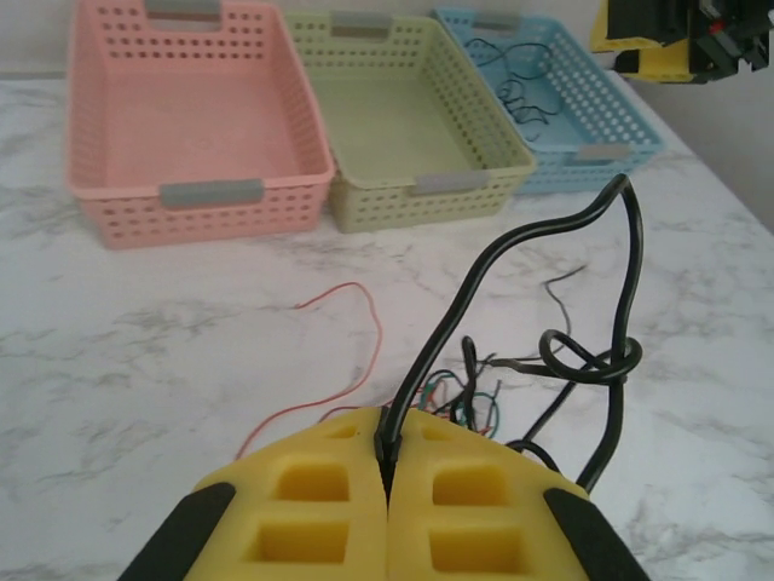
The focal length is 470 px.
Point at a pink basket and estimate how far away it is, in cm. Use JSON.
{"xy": [197, 133], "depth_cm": 51.6}
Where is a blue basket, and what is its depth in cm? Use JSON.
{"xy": [587, 120], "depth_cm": 66.8}
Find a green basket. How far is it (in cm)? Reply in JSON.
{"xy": [428, 150], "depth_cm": 58.8}
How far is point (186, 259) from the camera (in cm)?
43.0
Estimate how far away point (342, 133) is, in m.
0.57
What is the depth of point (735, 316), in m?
0.55
